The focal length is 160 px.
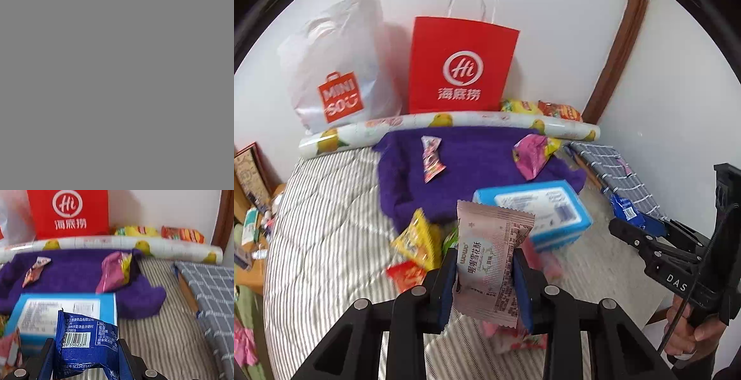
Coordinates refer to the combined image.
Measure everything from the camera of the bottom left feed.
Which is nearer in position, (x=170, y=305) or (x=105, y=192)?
(x=170, y=305)

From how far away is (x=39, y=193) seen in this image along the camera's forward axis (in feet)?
1.180

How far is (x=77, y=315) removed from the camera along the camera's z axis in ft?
0.386

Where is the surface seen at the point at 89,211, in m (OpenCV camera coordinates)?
(-0.069, -0.209, 0.413)

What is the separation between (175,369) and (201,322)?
115 mm

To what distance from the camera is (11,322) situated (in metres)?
0.187

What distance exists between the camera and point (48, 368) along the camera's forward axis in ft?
0.247

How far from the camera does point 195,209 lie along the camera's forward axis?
52.5 cm

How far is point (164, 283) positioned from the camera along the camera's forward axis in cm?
38.3

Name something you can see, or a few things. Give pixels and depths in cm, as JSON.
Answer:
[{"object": "blue packet", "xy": [87, 343], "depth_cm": 10.0}]

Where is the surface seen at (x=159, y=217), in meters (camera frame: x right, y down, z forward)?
(0.168, -0.252, 0.549)

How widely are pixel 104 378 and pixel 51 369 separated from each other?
137 millimetres

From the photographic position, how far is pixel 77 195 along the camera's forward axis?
0.379 m

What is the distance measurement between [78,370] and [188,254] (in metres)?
0.463

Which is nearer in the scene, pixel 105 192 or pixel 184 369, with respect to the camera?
pixel 184 369

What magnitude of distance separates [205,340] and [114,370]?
0.238 meters

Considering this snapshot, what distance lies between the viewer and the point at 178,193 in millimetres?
489

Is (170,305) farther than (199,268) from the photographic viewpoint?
No
